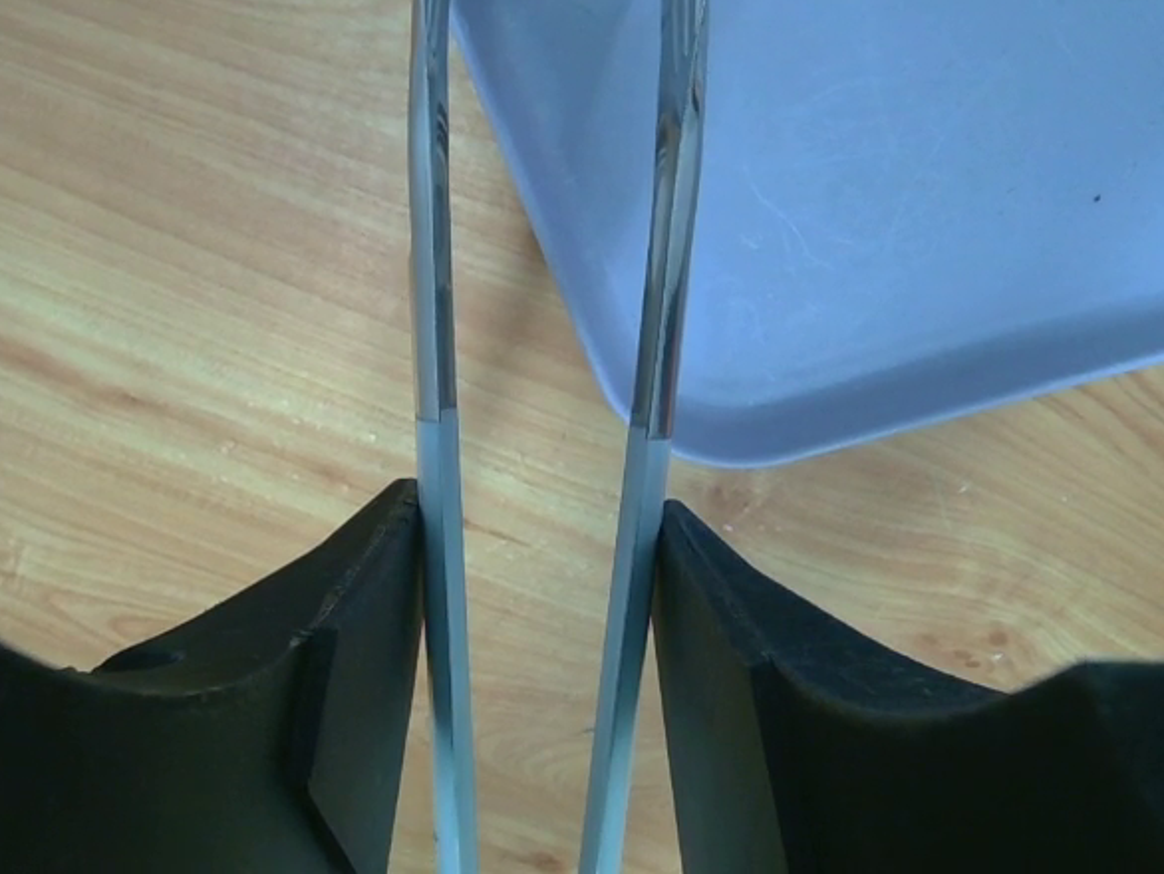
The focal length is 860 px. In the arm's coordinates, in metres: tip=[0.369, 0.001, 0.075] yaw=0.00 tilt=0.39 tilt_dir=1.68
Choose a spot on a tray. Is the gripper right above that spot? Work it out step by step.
Tray: pixel (1033, 199)
Where the gripper would land: (556, 361)
Offset right in the picture ≈ 0.097 m
Offset up in the picture ≈ 0.043 m
Picture right, in the arm's axes = (cos(yaw), sin(yaw)) = (cos(0.00), sin(0.00)) = (1.000, 0.000)
Picture up, in the arm's axes = (-sin(yaw), cos(yaw)) = (0.000, 1.000)
Move = offset right * picture right + offset up * picture up = 0.097 * (1.000, 0.000) + 0.043 * (0.000, 1.000) = (0.097, 0.043) m
Target = tip + move = (0.369, 0.001) + (0.097, 0.043) = (0.466, 0.044) m
Length of the move = sqrt(0.097^2 + 0.043^2) = 0.106 m
Lined up (within 0.02 m)? 0.106 >= 0.02, so no
